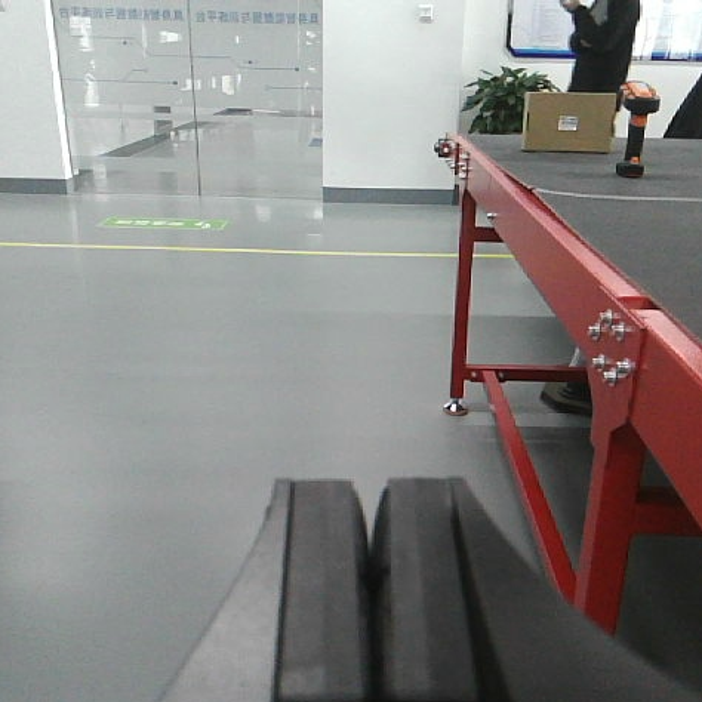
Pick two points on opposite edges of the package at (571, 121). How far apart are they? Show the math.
True span ≈ 22.4 cm
Endpoints: (525, 120), (612, 123)
Span in the image = √((612 - 525)² + (123 - 120)²) = 87 px
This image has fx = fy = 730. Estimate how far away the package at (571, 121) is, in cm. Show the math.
Distance = focal length × true span / span in the image = 730 × 22.4 / 87 = 188.0 cm
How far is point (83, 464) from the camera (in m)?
1.886
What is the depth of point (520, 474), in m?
1.589
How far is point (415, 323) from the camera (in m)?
2.936
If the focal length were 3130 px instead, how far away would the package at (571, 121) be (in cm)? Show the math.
Distance = focal length × true span / span in the image = 3130 × 22.4 / 87 = 805.9 cm
